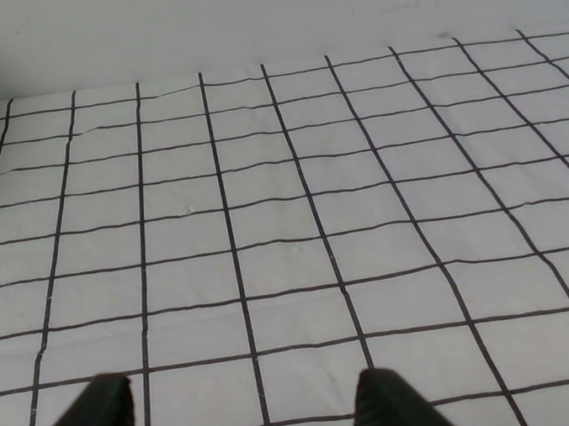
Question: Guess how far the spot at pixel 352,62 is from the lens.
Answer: 58.1 centimeters

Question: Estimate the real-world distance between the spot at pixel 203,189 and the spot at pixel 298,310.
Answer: 12.4 centimeters

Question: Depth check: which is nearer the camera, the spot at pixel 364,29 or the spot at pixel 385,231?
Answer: The spot at pixel 385,231

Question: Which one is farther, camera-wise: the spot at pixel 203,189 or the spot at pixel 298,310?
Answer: The spot at pixel 203,189

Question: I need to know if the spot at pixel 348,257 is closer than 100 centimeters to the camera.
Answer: Yes

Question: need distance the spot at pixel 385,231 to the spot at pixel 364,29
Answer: 23.7 centimeters

